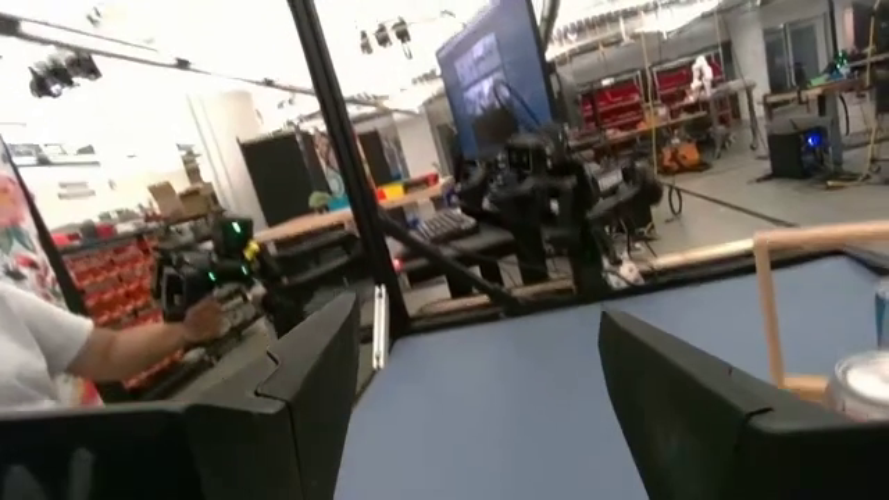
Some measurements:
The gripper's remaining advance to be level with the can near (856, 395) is 11cm.
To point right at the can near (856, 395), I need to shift 22cm right and 11cm down.
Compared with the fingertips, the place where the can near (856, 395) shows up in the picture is lower.
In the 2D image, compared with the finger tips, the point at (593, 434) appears lower.
